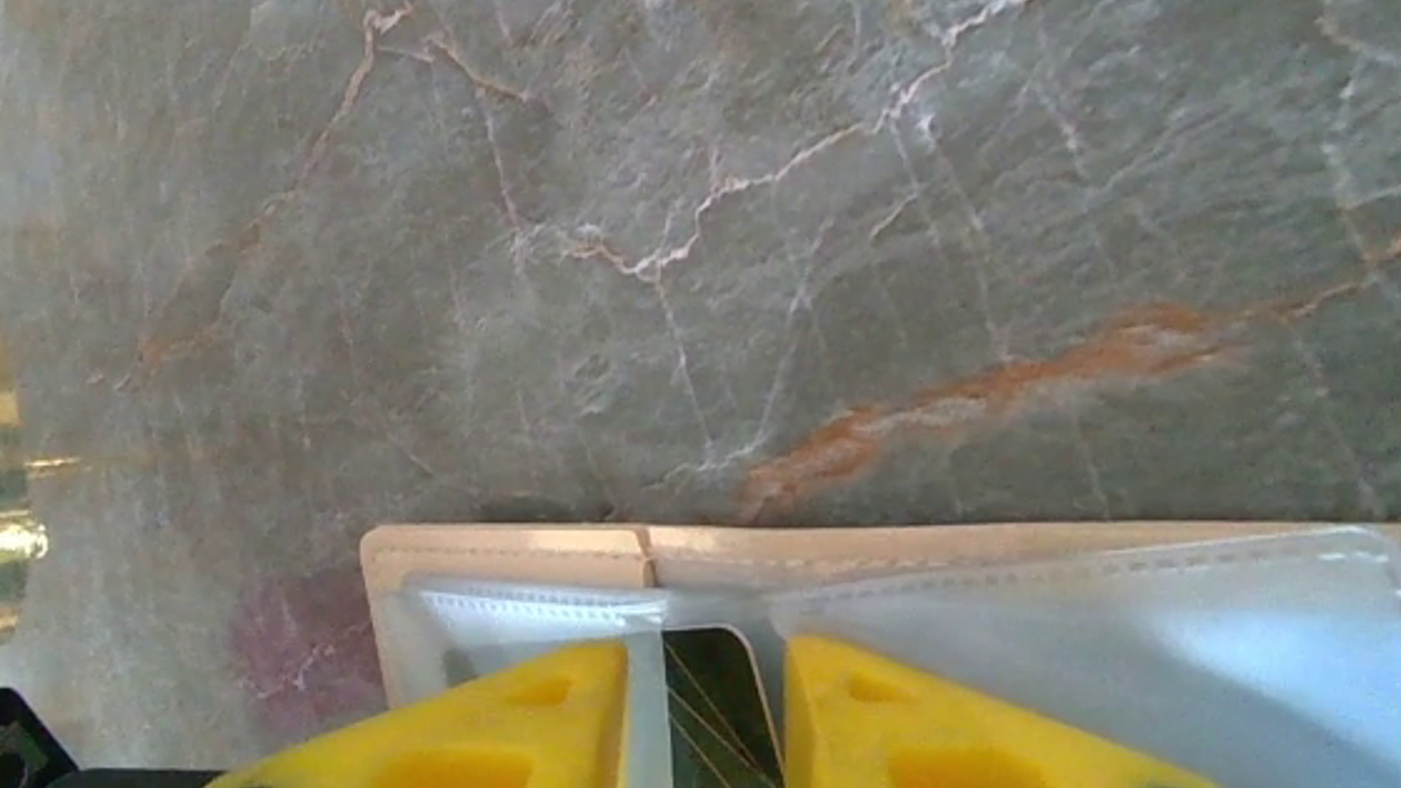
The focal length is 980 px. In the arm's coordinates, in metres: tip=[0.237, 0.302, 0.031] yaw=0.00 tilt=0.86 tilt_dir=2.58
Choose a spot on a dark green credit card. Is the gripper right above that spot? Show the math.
Dark green credit card: at (726, 756)
Spot straight below the gripper: (787, 655)
Error right in the image ≈ -0.007 m
Error up in the image ≈ -0.013 m
Image right, in the arm's axes = (cos(yaw), sin(yaw)) = (cos(0.00), sin(0.00)) = (1.000, 0.000)
Image up, in the arm's axes = (-sin(yaw), cos(yaw)) = (0.000, 1.000)
Move = error right · image right + error up · image up = -0.007 · (1.000, 0.000) + (-0.013) · (0.000, 1.000) = (-0.007, -0.013) m
Goal = tip + move = (0.237, 0.302) + (-0.007, -0.013) = (0.230, 0.289) m
Length of the move = √((-0.007)² + (-0.013)²) = 0.015 m
Lined up (within 0.02 m)? 0.015 < 0.02, so yes
